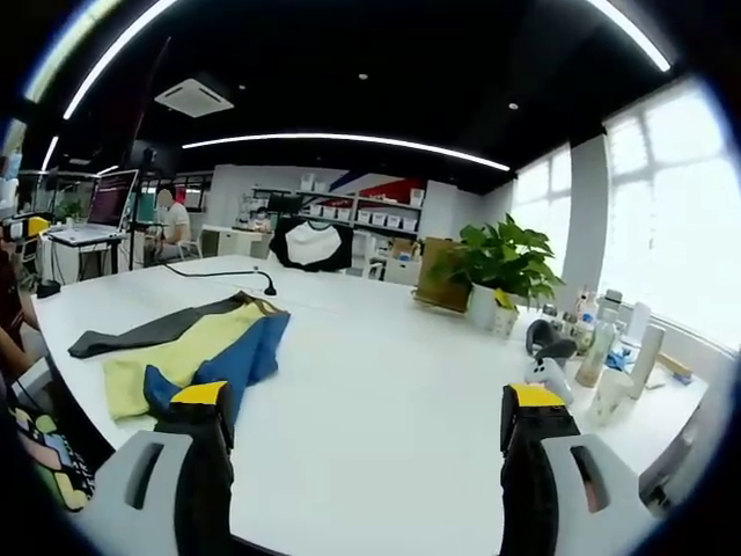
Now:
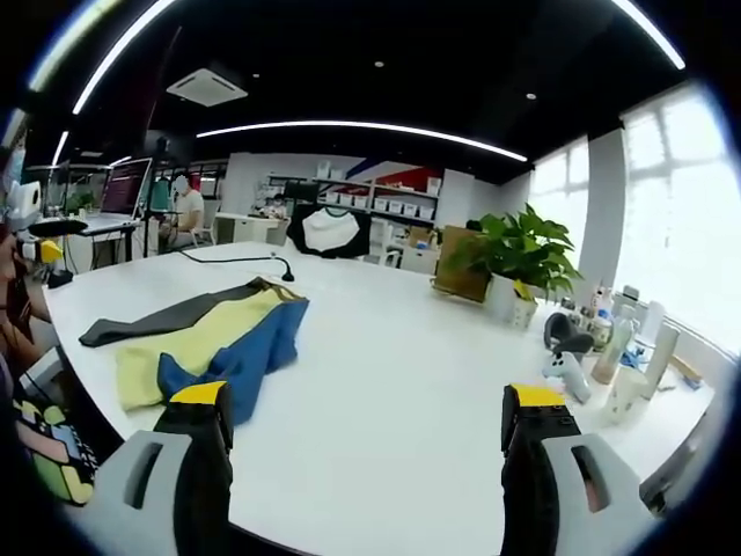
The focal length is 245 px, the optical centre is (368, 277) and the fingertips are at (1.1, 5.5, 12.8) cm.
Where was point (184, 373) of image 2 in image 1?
[169, 385]
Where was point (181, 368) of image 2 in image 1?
[166, 380]
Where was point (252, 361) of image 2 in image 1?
[235, 374]
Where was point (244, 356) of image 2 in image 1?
[227, 368]
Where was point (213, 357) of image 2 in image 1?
[197, 369]
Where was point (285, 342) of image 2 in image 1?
[266, 355]
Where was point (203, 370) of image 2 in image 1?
[187, 382]
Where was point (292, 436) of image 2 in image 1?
[275, 444]
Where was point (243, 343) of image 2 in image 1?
[226, 356]
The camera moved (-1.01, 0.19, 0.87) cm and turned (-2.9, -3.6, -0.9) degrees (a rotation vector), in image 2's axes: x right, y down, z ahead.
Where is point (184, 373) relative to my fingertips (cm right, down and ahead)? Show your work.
Match in image 1: (169, 385)
Lens distortion: too large to triangulate
Estimated depth ≈ 19.0 cm
Right of the camera ≈ -19.5 cm
Down from the camera ≈ 10.2 cm
From the fingertips = (right, down, depth) − fingertips = (-19.5, 10.2, 19.0) − (1.1, 5.5, 12.8) = (-20.6, 4.7, 6.2) cm
Between the fingers? no
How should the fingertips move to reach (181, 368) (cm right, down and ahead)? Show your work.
Match in image 1: (166, 380)
Lens distortion: too large to triangulate
Estimated depth ≈ 19.2 cm
Right of the camera ≈ -20.1 cm
Down from the camera ≈ 9.9 cm
From the fingertips = (right, down, depth) − fingertips = (-20.1, 9.9, 19.2) − (1.1, 5.5, 12.8) = (-21.2, 4.4, 6.4) cm
Between the fingers? no
